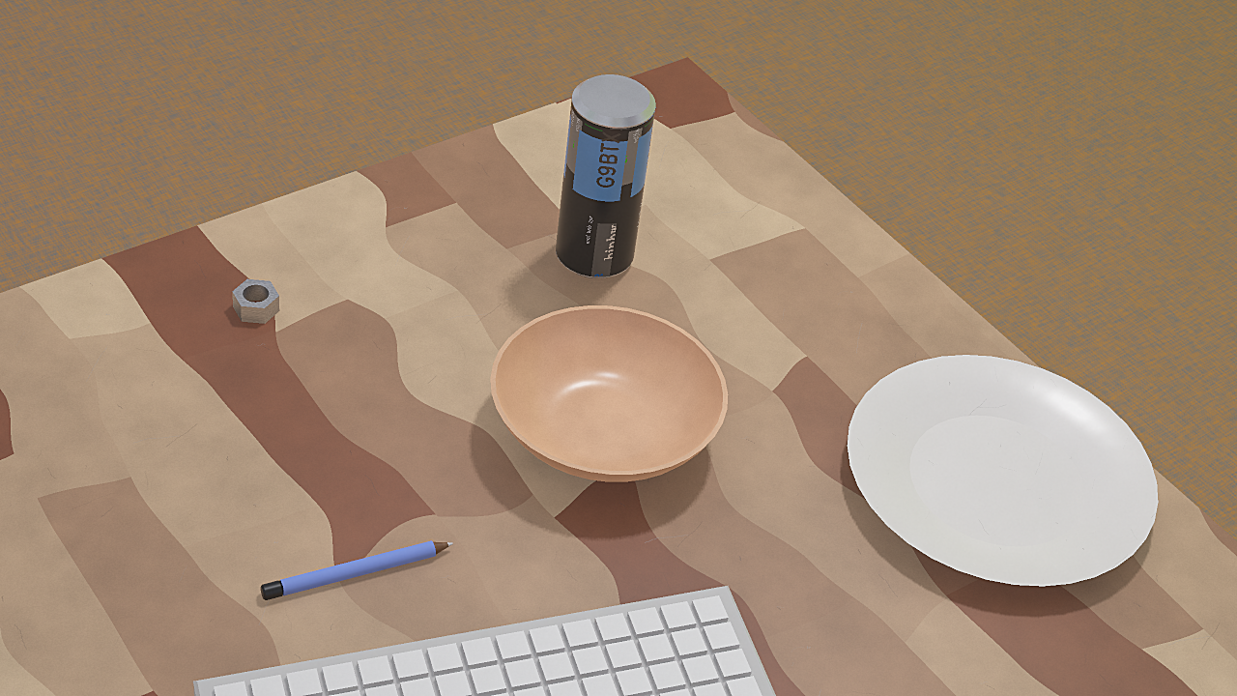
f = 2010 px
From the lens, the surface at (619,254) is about 1.32 metres away.
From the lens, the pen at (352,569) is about 1.13 metres away.
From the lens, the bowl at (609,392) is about 1.26 metres away.
